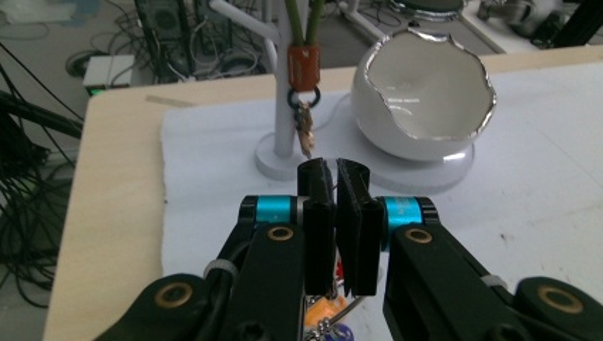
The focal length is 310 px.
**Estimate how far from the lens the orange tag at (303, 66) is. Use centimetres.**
22.3 centimetres

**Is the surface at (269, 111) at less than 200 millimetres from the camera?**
No

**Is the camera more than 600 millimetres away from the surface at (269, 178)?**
No

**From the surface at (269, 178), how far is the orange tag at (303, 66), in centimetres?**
12.9 centimetres

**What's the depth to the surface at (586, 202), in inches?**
13.3 inches

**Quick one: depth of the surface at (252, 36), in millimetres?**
1754 millimetres

